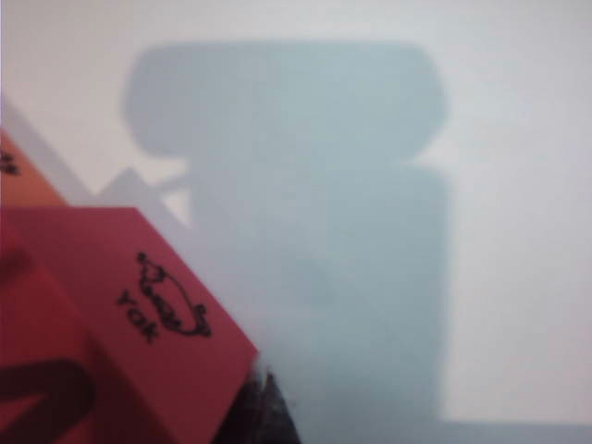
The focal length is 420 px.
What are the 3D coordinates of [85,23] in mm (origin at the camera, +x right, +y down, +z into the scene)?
(-58, -53, 113)

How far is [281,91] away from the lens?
4.40 inches

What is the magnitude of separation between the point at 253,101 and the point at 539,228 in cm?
8.2

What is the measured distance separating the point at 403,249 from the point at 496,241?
24 millimetres

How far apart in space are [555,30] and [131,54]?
0.365ft

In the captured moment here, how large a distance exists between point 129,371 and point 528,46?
11.8 centimetres

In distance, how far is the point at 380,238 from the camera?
112mm

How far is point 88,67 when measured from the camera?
0.372 feet

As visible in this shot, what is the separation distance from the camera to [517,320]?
11.1cm

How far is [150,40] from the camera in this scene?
11.3 centimetres

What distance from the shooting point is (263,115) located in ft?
0.368

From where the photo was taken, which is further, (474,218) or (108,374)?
(474,218)

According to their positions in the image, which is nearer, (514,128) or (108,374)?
(108,374)

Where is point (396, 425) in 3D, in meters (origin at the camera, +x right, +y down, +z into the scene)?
(0.025, 0.055, 0.113)

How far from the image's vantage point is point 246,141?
11.2cm

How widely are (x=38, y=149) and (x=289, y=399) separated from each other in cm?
9.6

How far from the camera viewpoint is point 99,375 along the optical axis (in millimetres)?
62

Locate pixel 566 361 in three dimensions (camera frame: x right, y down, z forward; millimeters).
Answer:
(69, 37, 111)

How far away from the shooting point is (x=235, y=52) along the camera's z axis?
112 millimetres

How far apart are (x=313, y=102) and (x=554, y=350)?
0.091m
